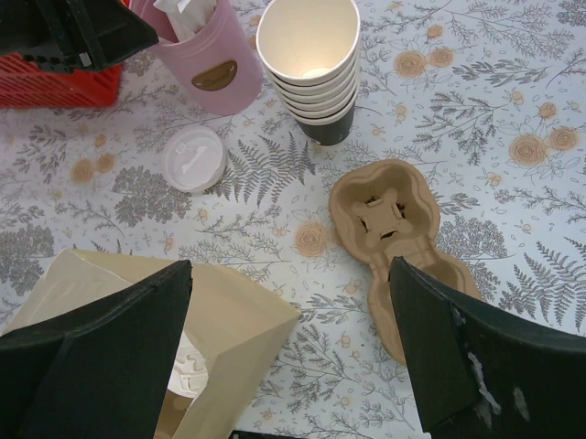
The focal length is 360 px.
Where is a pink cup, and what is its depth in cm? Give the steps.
Location: (216, 64)
Edges: (166, 65), (242, 28)
Apparent size = √((242 − 166)² + (65 − 28)²) = 85 px
True size ≈ 9.7 cm
Distance = focal length × true size / apparent size = 360 × 9.7 / 85 = 41.1 cm
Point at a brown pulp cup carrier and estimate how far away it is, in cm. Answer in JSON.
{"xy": [383, 206], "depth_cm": 42.0}
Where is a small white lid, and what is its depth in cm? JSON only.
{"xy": [194, 155], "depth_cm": 49.5}
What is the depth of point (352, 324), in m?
0.429
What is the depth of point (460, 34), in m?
0.464
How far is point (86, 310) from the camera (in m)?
0.093
